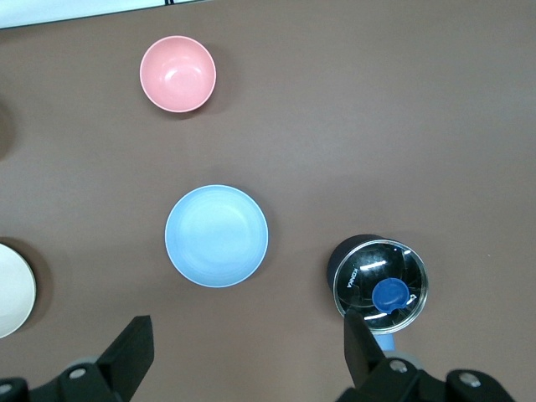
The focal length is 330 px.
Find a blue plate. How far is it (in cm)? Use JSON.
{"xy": [216, 235], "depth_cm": 65.3}
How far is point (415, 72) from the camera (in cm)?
63.9
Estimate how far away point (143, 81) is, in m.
0.59
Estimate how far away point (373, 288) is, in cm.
58.0
